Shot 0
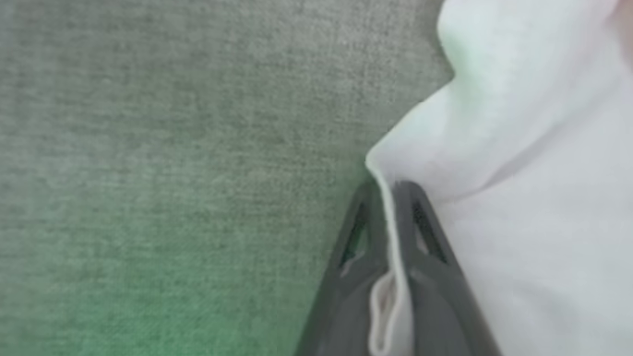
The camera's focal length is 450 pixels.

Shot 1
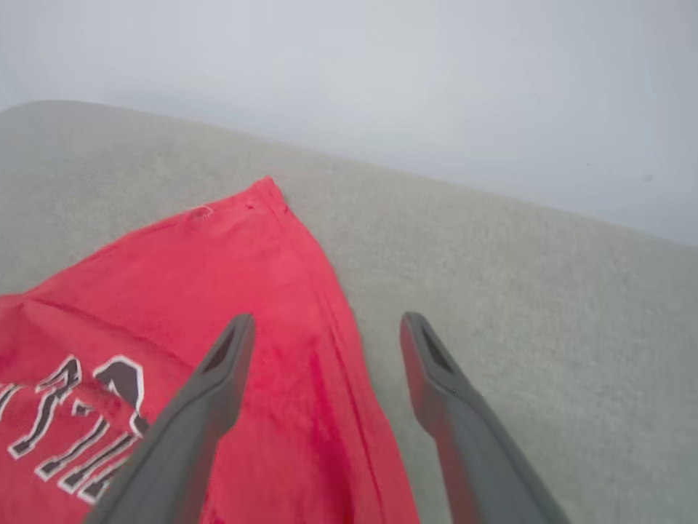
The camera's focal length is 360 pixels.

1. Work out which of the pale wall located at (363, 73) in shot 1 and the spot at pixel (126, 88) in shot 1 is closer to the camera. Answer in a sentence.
Of the pale wall located at (363, 73) in shot 1 and the spot at pixel (126, 88) in shot 1, the camera is closer to the pale wall located at (363, 73) in shot 1.
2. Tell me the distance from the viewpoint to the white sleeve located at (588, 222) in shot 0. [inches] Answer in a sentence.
The camera depth at the white sleeve located at (588, 222) in shot 0 is 3.7 inches.
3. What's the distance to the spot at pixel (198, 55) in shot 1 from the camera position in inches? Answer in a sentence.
The spot at pixel (198, 55) in shot 1 lies at roughly 19.8 inches from the camera.
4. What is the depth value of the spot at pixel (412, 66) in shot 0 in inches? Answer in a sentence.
The spot at pixel (412, 66) in shot 0 sits 3.7 inches from the camera.
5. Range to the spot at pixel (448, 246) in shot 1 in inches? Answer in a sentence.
The distance from the camera to the spot at pixel (448, 246) in shot 1 is 11.6 inches.
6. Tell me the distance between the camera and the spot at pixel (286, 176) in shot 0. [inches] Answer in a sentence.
The spot at pixel (286, 176) in shot 0 lies at roughly 3.7 inches from the camera.
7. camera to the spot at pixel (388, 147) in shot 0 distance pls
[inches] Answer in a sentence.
From the look of it, the spot at pixel (388, 147) in shot 0 is 3.6 inches from the camera.
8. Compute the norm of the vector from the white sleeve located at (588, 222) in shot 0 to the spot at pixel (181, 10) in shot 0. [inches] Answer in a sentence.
The distance separating the white sleeve located at (588, 222) in shot 0 and the spot at pixel (181, 10) in shot 0 is roughly 3.8 inches.
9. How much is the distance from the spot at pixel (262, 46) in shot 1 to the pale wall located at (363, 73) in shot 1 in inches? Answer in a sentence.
distance from the spot at pixel (262, 46) in shot 1 to the pale wall located at (363, 73) in shot 1 is roughly 5.6 inches
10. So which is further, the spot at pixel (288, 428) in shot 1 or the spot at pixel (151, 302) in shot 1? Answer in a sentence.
Of the spot at pixel (288, 428) in shot 1 and the spot at pixel (151, 302) in shot 1, the camera is farther from the spot at pixel (151, 302) in shot 1.
